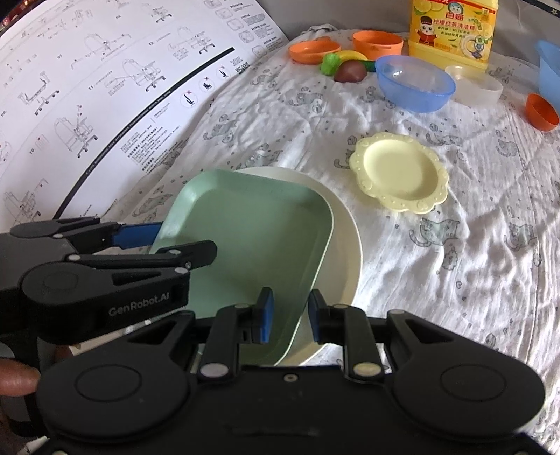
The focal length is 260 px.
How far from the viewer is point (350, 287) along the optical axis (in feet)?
0.54

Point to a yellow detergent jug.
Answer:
(454,29)

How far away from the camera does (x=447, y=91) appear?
24.1cm

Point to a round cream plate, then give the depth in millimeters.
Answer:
(344,244), 180 millimeters

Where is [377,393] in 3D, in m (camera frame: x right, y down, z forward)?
(0.020, 0.036, 0.048)

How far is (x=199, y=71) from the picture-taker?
1.275 ft

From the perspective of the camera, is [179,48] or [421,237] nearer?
[421,237]

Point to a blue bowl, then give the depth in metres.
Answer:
(414, 83), 0.288 metres

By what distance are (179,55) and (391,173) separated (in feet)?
1.38

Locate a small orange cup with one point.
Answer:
[542, 112]

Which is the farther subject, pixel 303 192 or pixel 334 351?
pixel 303 192

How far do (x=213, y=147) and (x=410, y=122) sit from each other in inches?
9.68

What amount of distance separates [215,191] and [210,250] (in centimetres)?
7.0

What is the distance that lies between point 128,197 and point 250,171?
0.672 feet

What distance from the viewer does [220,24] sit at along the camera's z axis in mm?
415

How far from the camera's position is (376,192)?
21.3cm

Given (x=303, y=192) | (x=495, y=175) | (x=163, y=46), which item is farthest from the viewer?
(x=163, y=46)

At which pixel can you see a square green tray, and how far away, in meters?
(251, 240), 0.184 meters

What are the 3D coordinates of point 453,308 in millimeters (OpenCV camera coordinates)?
(124, 58, 163)

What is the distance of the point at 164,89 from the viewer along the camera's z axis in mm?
351

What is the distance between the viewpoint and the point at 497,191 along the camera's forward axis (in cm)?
20.5

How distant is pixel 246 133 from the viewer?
30.9 centimetres

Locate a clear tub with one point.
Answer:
[477,85]
